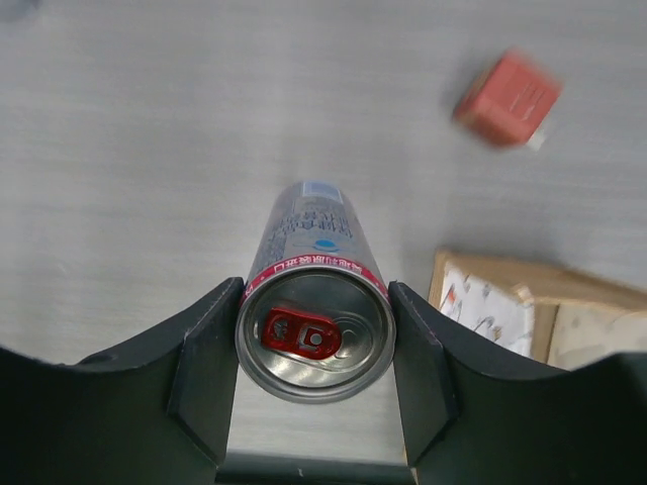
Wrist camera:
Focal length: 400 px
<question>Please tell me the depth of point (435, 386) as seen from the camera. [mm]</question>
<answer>86 millimeters from the camera.</answer>
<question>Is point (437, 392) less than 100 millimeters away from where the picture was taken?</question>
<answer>yep</answer>
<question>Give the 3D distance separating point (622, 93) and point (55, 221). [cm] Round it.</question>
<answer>The distance is about 56 centimeters.</answer>
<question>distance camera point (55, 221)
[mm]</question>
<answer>377 millimeters, roughly.</answer>
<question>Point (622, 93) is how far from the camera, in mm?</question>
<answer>Roughly 374 millimeters.</answer>
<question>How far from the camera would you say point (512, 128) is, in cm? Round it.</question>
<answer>Depth: 32 centimeters.</answer>
